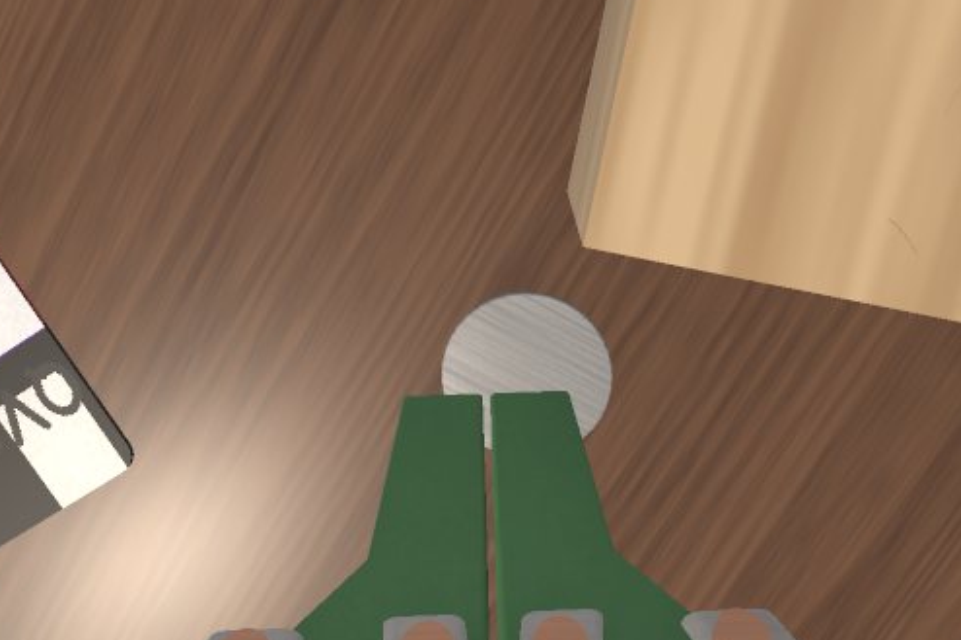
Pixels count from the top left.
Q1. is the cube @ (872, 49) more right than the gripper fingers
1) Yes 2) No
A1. 1) Yes

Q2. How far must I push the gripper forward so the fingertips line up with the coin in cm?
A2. 1.8 centimetres

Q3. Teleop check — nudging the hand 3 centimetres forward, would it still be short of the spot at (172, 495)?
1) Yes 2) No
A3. 2) No

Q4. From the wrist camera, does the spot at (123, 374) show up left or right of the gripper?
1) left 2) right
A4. 1) left

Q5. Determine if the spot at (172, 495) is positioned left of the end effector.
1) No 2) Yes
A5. 2) Yes

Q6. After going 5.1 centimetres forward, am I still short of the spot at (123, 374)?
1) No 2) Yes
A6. 1) No

